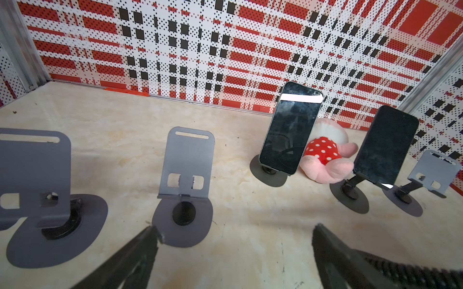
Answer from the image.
Question: how far the empty grey stand at pixel <186, 172> from gripper fingers
Reply in plain English.
Answer: The gap between the jaw tips and the empty grey stand at pixel <186, 172> is about 12.4 cm.

